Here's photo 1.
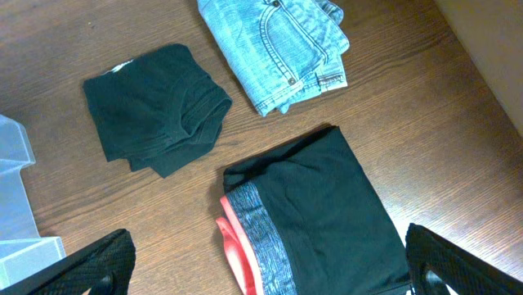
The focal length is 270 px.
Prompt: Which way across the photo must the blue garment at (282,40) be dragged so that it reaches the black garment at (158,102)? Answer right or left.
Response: Left.

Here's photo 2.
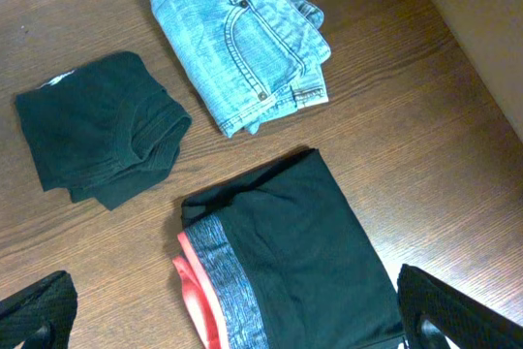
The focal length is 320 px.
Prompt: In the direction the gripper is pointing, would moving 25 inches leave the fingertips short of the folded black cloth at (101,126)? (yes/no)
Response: No.

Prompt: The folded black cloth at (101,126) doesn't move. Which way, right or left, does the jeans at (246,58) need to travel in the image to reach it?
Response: Left.

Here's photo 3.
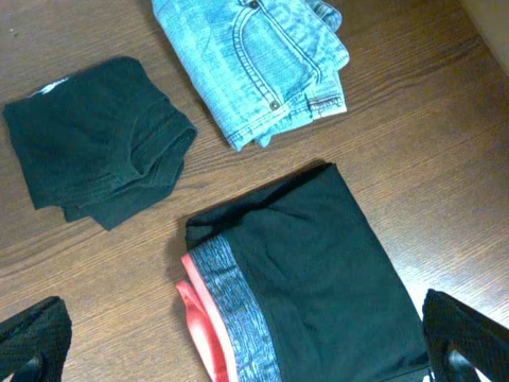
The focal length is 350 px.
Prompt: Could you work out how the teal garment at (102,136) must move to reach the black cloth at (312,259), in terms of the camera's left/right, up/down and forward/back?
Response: Right 8 inches, down 5 inches and forward 0 inches.

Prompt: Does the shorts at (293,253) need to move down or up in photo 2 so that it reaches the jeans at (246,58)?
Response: Up.

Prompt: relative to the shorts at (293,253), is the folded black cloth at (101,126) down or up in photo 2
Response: Up.

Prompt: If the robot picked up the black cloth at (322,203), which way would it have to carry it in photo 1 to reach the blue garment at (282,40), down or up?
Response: Up.

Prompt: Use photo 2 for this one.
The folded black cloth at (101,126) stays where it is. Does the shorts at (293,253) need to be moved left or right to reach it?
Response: Left.

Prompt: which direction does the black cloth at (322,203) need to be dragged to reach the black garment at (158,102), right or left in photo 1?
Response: Left.

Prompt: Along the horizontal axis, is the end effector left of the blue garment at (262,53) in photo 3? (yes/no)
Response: Yes.

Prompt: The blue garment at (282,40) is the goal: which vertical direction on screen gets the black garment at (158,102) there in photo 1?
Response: Up.

